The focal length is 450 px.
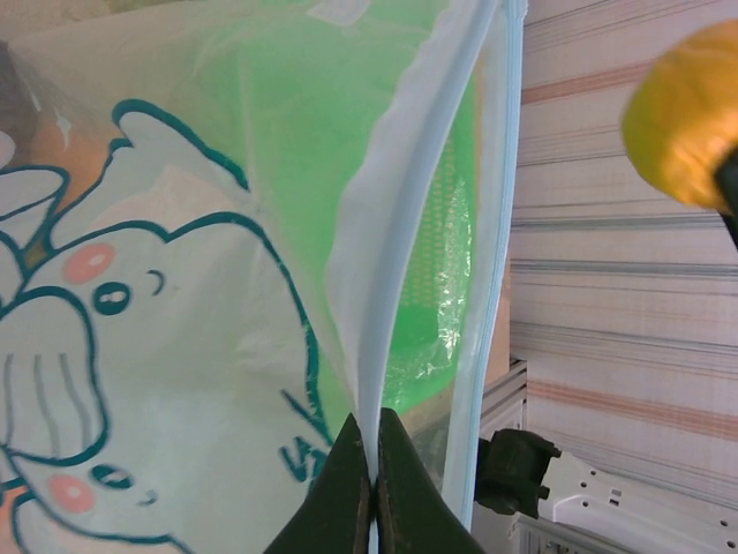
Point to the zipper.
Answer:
(386, 290)

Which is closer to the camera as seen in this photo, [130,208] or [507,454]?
[130,208]

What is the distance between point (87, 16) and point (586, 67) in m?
0.714

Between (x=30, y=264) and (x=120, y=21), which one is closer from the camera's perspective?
(x=30, y=264)

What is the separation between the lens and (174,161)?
26.4 cm

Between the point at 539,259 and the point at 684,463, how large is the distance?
1.254ft

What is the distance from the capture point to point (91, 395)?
250 millimetres

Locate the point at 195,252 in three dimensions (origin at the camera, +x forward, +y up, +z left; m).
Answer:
(0.265, 0.013, 0.100)

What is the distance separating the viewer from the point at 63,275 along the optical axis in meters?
0.248

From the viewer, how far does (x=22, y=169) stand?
243 millimetres

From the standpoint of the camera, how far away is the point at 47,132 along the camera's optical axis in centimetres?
25.2

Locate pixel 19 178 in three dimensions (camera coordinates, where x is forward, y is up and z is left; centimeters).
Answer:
(24.1, 5.2, 18.8)

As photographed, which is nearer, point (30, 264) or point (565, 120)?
point (30, 264)

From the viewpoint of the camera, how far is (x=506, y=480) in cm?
48.9

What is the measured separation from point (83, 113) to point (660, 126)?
296mm

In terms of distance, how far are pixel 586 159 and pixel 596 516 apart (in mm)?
533

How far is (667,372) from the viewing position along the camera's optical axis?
0.685m

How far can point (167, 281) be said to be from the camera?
0.870 feet
